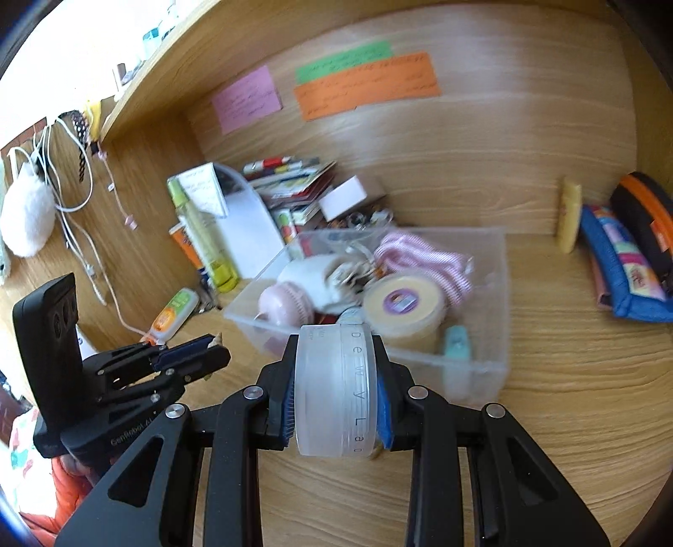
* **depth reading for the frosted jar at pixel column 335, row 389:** 89 millimetres
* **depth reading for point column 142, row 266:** 379 millimetres
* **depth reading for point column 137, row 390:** 117 millimetres
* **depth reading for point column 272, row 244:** 377 millimetres
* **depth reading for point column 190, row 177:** 309 millimetres
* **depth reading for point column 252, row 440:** 61 millimetres
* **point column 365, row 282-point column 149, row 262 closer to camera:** Point column 365, row 282
